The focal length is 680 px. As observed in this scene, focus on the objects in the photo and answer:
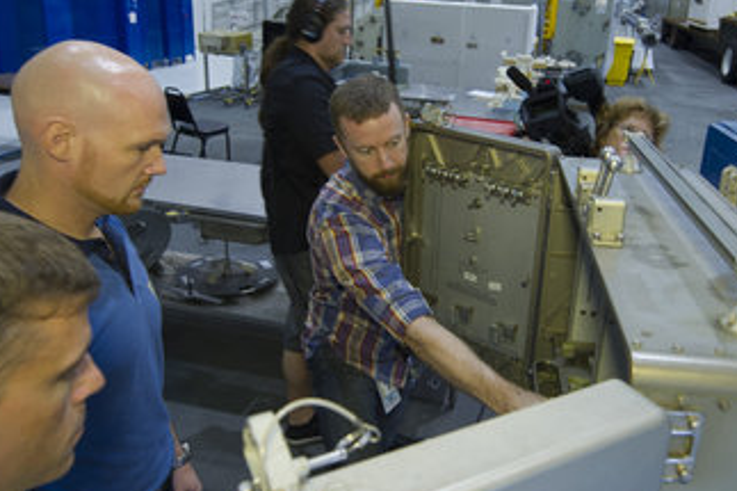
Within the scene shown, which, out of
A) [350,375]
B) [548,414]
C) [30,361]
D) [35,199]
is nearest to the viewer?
[548,414]

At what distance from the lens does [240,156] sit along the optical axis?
8.08 metres

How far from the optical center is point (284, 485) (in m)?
0.55

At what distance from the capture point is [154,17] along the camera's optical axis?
11.0m

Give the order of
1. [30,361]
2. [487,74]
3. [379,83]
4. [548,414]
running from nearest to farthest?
[548,414] → [30,361] → [379,83] → [487,74]

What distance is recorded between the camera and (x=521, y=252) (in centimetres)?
245

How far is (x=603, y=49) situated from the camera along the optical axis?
10369mm

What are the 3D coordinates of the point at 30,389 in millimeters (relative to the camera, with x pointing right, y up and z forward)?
(-401, -171, 858)

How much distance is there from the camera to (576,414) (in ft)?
2.32

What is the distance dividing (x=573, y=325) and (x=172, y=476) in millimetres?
1235

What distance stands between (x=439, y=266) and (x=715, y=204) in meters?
1.40

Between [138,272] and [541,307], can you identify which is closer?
[138,272]

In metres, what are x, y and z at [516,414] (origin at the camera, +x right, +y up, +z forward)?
(0.16, -0.18, 0.72)

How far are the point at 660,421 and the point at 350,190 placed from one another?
138cm

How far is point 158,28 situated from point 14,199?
34.6 ft

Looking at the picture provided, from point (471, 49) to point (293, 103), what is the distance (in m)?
3.31

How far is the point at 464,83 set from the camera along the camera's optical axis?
19.7ft

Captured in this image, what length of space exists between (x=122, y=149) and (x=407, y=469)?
110cm

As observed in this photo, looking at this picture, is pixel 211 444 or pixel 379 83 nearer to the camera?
pixel 379 83

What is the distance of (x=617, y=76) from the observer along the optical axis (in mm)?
12294

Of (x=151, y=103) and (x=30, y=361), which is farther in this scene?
(x=151, y=103)

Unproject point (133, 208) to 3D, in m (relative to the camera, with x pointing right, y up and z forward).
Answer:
(-0.51, 0.08, 1.54)

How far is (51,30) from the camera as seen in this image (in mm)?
9115
